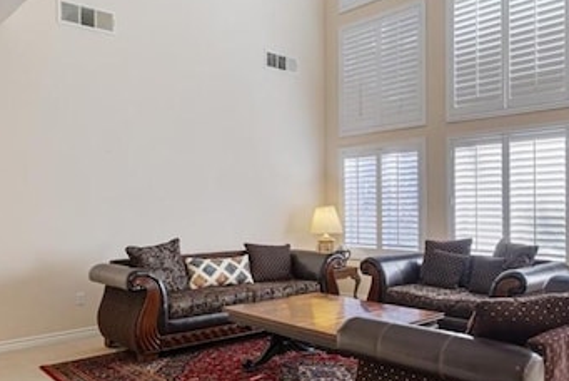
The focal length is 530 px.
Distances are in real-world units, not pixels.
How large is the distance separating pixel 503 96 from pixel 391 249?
231 cm

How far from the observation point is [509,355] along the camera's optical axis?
166cm

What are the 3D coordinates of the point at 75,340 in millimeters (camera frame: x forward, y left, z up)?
(5372, 1967, -1451)

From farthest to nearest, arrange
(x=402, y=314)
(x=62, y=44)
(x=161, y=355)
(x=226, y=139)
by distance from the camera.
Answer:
(x=226, y=139)
(x=62, y=44)
(x=161, y=355)
(x=402, y=314)

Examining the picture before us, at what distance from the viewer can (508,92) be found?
526cm

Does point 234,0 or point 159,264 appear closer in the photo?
point 159,264

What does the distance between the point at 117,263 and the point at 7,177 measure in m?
1.21

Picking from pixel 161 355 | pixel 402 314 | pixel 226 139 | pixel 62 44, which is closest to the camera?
pixel 402 314

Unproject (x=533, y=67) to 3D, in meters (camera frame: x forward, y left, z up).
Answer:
(5.05, -2.49, 1.23)

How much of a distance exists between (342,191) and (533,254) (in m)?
3.09

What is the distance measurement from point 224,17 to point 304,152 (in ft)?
6.29

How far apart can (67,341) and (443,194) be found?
163 inches

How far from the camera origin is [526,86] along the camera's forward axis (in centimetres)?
509

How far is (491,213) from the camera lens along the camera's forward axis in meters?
5.37

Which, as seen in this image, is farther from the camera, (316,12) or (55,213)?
(316,12)

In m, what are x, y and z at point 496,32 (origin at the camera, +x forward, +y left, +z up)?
(5.39, -2.24, 1.66)

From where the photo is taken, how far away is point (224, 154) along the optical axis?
21.2ft

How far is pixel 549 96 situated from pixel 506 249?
1565 millimetres

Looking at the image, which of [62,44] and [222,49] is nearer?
[62,44]

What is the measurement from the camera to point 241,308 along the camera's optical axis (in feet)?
13.3

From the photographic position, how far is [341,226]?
679 cm

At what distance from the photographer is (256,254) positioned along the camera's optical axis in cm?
564

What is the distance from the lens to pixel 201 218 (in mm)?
6217
